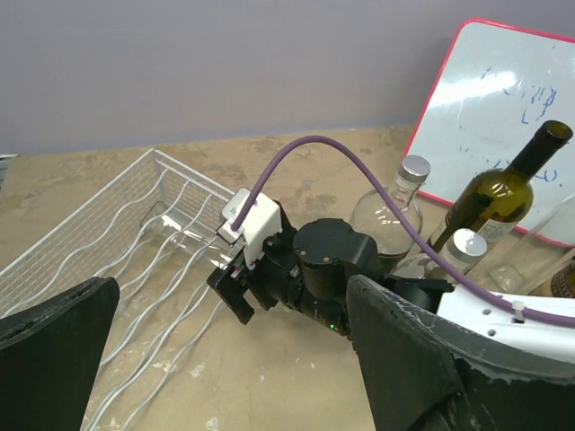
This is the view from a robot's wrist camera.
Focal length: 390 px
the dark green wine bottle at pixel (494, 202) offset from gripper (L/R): right by 11.9 in
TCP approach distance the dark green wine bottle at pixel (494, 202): 9.6 in
